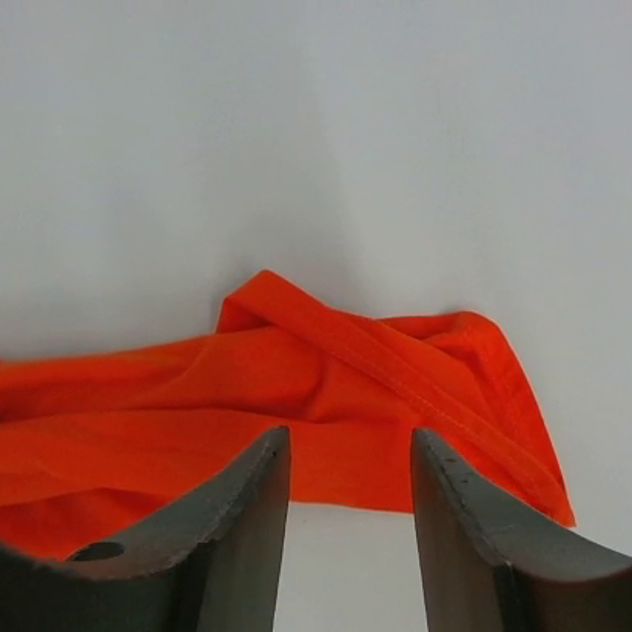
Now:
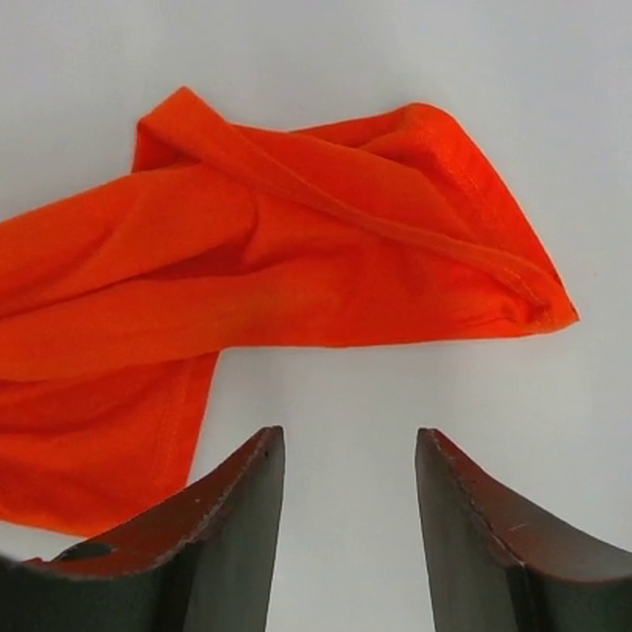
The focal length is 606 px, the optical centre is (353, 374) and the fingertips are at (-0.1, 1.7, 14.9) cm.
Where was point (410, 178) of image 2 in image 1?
[456, 367]
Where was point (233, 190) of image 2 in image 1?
[306, 352]
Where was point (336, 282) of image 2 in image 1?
[376, 447]
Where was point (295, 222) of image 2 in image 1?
[353, 389]
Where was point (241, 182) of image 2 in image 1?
[315, 346]
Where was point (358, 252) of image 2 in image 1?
[398, 425]
